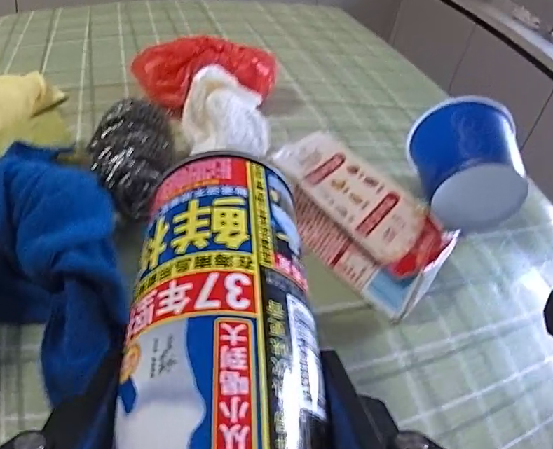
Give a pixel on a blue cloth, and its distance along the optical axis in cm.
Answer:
(48,237), 15.4 cm

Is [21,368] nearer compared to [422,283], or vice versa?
[21,368]

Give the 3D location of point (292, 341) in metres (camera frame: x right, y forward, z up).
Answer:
(0.004, 0.093, -0.026)

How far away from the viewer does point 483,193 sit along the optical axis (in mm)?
246

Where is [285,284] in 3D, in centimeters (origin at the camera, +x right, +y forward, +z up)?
(0.2, 10.4, -1.4)

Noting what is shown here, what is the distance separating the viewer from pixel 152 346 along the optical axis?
3.38 inches

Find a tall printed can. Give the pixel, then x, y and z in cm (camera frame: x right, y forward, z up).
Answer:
(223, 370), at (-1.0, 8.1, -2.9)

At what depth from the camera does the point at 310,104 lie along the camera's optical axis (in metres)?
0.346

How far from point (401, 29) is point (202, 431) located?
2044mm

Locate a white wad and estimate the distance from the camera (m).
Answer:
[223, 118], 0.211 m

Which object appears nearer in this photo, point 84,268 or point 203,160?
point 203,160

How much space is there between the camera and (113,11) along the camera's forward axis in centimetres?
43.4

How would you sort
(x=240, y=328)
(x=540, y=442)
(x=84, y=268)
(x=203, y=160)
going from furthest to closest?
(x=540, y=442) → (x=84, y=268) → (x=203, y=160) → (x=240, y=328)

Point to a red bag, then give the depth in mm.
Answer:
(168, 68), 276 mm

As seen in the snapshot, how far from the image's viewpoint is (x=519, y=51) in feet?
4.112

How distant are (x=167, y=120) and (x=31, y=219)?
101 mm

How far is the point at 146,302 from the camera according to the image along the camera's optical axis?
0.317ft

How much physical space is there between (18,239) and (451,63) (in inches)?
69.60

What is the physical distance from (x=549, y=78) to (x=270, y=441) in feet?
4.994

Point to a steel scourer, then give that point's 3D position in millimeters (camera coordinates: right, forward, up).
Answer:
[129, 150], at (-73, 205, 38)

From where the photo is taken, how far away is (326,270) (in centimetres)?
22.4

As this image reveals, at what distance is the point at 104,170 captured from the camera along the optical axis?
19.7 cm
